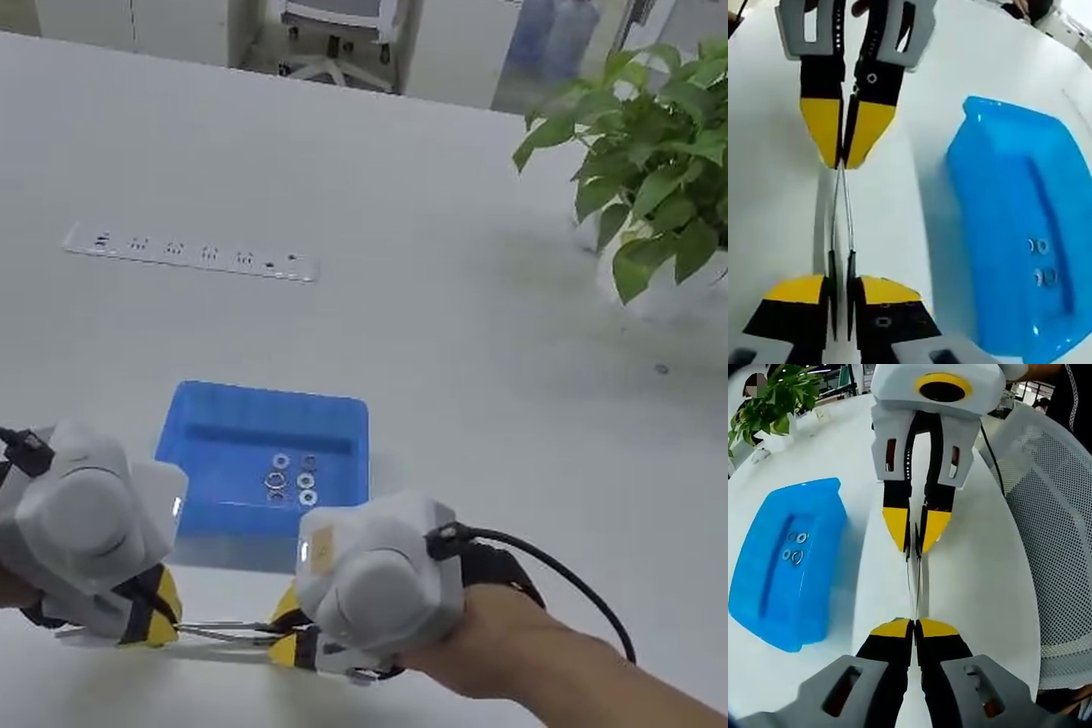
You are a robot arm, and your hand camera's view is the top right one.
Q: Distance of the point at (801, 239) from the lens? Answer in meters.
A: 0.129
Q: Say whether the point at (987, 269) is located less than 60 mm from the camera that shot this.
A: No
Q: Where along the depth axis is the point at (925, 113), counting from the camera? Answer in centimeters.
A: 22.1
